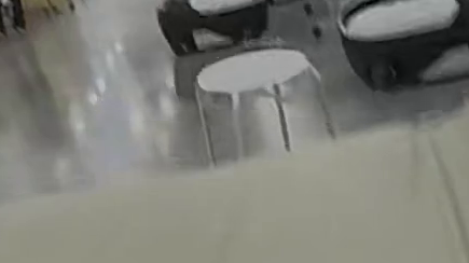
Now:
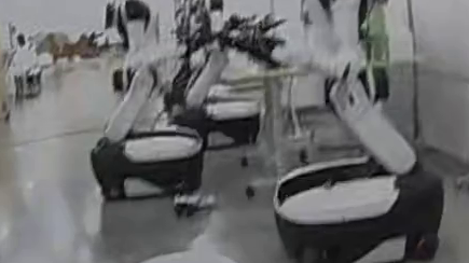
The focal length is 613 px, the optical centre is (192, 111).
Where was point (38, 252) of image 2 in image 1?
[116, 108]
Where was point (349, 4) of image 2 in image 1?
out of view
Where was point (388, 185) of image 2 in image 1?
out of view
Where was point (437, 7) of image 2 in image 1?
out of view
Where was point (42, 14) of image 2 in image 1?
out of view
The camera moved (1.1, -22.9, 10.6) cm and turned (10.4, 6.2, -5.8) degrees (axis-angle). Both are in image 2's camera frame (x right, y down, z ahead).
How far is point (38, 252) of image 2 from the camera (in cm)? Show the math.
Same point in image 1: (116, 108)
Lens distortion: too large to triangulate
Estimated depth ≈ 315.7 cm
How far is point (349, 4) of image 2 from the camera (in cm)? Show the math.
Same point in image 1: out of view, so can't triangulate
Estimated depth ≈ 226.2 cm
